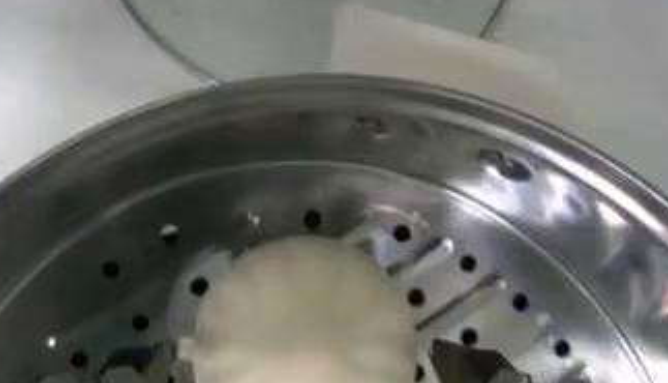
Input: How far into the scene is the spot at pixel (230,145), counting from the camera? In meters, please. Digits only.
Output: 0.237
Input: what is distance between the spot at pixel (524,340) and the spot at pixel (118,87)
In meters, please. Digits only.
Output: 0.281
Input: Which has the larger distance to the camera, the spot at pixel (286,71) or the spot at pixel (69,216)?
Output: spot at pixel (286,71)
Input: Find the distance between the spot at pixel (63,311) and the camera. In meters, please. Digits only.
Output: 0.237
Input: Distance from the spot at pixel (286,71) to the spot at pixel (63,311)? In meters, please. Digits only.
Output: 0.234
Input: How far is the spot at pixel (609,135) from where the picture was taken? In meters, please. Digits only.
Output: 0.455
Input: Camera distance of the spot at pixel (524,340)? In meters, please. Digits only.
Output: 0.259
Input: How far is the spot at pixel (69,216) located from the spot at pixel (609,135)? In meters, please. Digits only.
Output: 0.356
